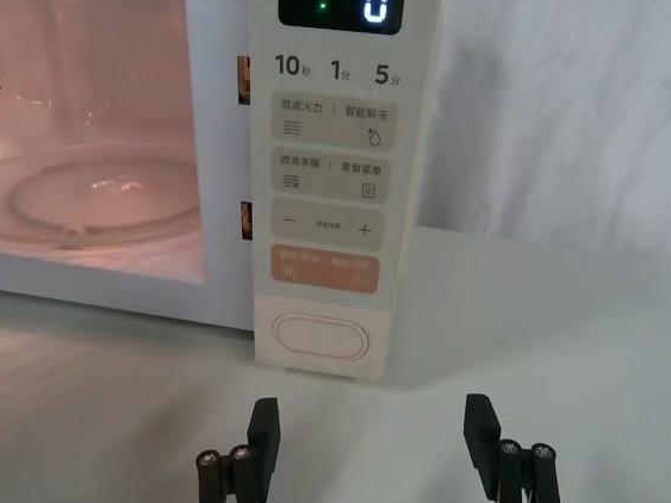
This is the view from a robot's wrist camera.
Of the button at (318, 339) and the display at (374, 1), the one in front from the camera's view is the display.
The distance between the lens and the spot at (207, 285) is 30.2 centimeters.
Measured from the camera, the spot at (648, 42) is 48.2 centimeters away.
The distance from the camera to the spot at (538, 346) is 35.2 centimeters.
